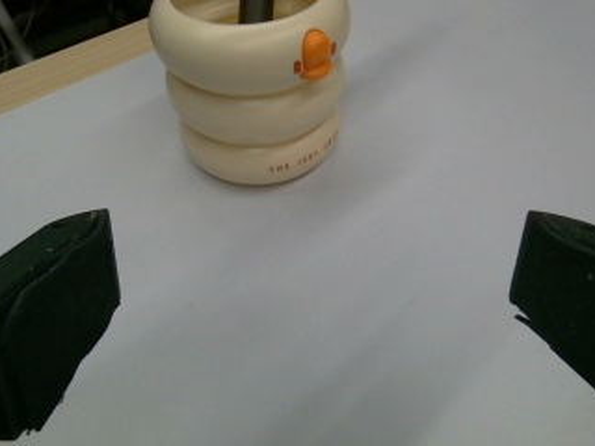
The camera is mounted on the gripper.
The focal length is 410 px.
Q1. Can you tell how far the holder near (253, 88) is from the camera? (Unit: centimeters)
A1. About 19.0 centimeters

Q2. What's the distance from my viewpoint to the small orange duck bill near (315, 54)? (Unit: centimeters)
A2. About 18.2 centimeters

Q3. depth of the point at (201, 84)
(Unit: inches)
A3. About 7.6 inches

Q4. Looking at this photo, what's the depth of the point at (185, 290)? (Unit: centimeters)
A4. About 20.4 centimeters

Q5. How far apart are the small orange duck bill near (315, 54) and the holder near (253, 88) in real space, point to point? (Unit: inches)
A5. About 1.3 inches

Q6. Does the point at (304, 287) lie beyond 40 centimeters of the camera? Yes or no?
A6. No

